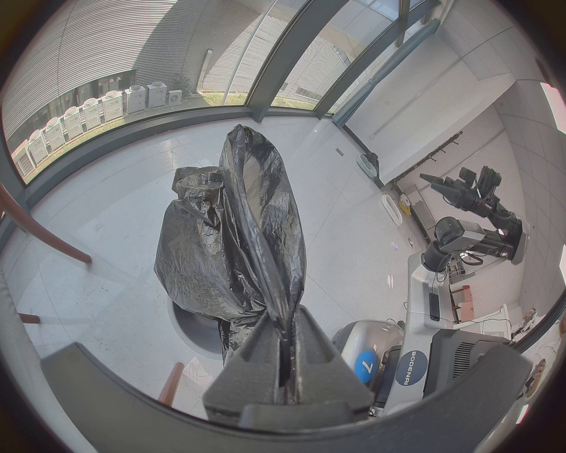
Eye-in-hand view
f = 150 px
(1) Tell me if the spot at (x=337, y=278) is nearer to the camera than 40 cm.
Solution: No.
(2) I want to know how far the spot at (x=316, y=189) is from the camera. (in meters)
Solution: Around 0.987 m.
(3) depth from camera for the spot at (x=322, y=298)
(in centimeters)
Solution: Around 65.8 cm.
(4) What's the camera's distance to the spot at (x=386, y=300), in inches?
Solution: Around 37.9 in.
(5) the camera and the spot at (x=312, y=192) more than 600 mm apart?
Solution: Yes.
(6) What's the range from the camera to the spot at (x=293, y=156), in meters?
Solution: Around 1.012 m.
